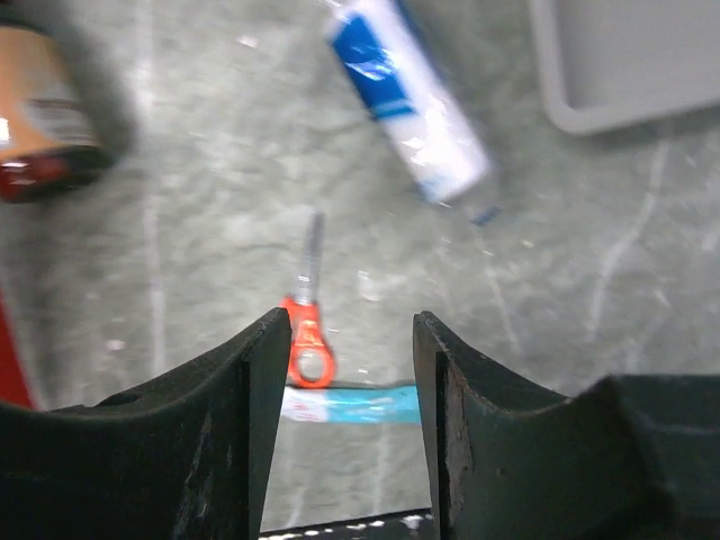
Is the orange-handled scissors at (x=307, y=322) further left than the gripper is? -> Yes
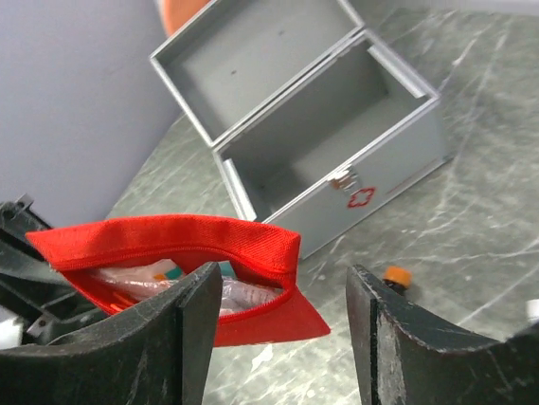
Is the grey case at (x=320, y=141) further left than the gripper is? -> No
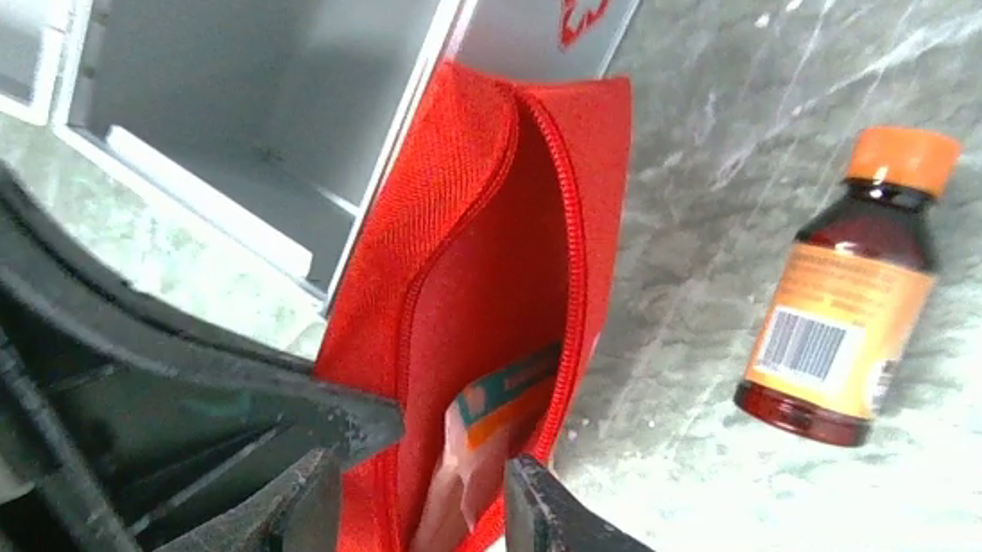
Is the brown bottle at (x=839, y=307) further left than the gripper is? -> No
